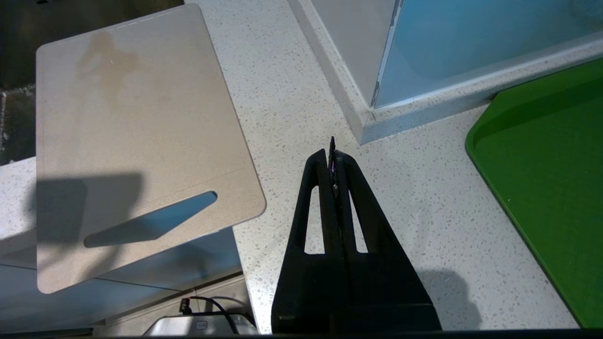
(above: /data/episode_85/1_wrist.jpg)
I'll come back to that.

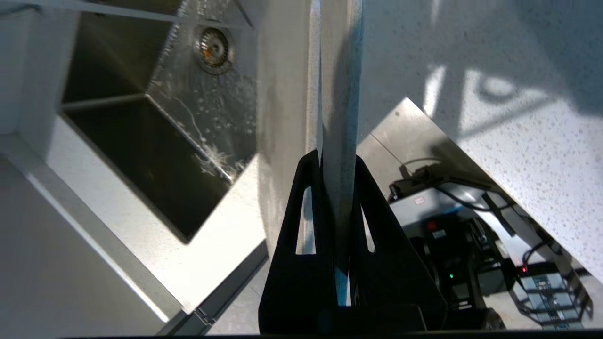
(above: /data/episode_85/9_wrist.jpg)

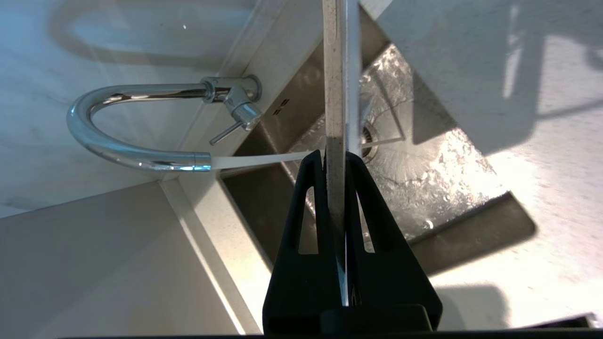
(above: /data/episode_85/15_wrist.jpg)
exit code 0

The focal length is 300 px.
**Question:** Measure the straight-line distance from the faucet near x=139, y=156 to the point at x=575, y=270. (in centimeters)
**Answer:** ~48.9 centimetres

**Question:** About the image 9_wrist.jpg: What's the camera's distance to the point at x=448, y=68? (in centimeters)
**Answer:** ~32.0 centimetres

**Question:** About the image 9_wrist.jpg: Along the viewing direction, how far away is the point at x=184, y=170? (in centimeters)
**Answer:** ~79.7 centimetres

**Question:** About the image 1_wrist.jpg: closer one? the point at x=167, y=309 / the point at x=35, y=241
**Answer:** the point at x=35, y=241

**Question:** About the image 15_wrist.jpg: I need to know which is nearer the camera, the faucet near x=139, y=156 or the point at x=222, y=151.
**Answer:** the faucet near x=139, y=156

